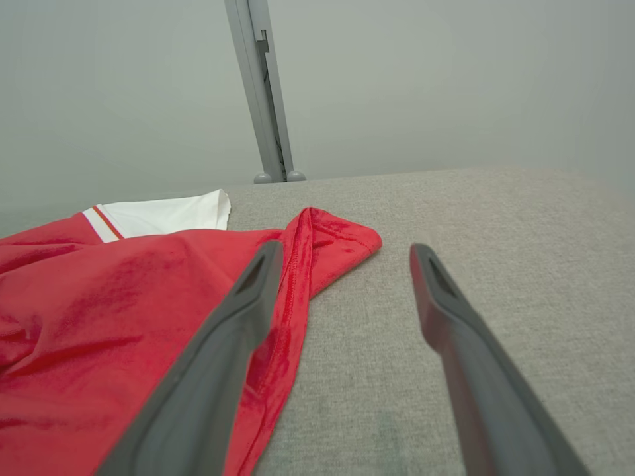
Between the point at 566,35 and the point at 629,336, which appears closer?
the point at 629,336

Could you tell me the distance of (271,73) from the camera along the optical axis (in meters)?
0.577

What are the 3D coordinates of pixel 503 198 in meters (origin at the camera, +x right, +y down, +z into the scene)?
(0.188, -0.041, 0.309)

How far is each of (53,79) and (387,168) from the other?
636mm

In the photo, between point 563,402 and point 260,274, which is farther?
point 563,402

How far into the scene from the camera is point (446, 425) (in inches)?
5.98

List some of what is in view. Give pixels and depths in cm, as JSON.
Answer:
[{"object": "metal post", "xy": [262, 86], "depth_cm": 59.9}]

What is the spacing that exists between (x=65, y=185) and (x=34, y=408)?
0.696 metres

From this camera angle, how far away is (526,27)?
501mm

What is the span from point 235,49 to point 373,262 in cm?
49.6

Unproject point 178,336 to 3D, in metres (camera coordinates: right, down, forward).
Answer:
(-0.081, 0.058, 0.198)

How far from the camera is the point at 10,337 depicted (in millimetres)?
197

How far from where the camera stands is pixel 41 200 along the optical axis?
744 millimetres

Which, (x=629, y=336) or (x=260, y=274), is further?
(x=629, y=336)

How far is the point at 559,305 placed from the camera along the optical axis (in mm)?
196

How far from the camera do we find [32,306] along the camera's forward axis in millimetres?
200

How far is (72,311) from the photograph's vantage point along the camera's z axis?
20.2cm

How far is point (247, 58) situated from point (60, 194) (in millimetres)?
512
